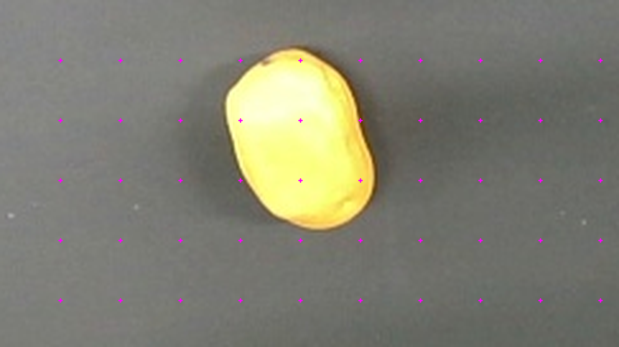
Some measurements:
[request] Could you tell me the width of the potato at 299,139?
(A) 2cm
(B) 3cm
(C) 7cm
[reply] (C) 7cm
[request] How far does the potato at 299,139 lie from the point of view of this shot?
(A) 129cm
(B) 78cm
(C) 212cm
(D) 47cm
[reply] (D) 47cm
